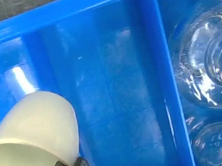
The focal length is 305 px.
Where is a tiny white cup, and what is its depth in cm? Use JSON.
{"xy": [35, 139], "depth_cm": 13.1}
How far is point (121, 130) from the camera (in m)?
0.265
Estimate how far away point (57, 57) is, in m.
0.245
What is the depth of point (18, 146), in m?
0.158
